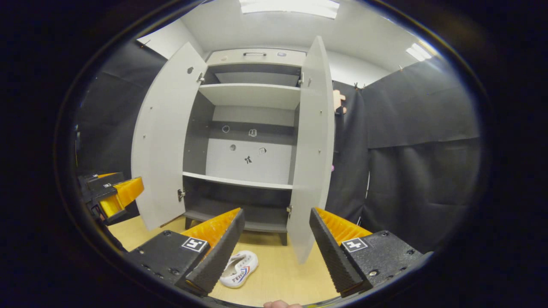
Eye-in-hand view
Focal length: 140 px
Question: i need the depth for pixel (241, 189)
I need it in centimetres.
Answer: 74.1 centimetres.

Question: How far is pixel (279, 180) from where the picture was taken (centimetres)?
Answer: 76.4 centimetres.

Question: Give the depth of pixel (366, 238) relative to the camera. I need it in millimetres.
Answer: 63 millimetres.

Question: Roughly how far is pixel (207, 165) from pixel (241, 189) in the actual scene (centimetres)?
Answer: 25.5 centimetres.

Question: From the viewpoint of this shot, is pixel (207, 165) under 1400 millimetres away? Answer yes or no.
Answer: Yes.

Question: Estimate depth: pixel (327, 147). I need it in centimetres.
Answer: 23.4 centimetres.

